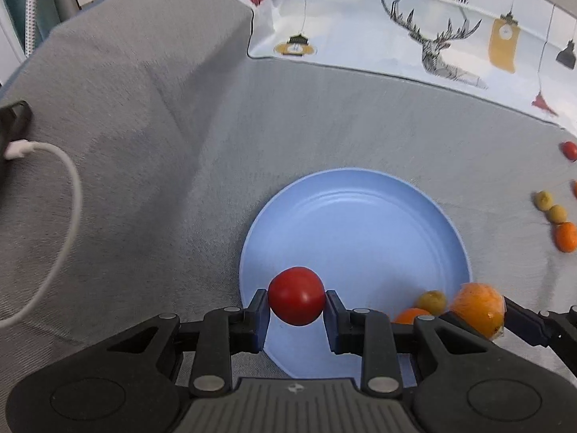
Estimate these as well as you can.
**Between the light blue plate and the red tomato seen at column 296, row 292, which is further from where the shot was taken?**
Between the light blue plate and the red tomato seen at column 296, row 292, the one that lies farther from the camera is the light blue plate.

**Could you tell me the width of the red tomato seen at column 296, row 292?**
The width across the red tomato seen at column 296, row 292 works out to 0.027 m.

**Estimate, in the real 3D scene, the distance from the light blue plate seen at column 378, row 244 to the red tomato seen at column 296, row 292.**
The light blue plate seen at column 378, row 244 and the red tomato seen at column 296, row 292 sit about 0.141 m from each other.

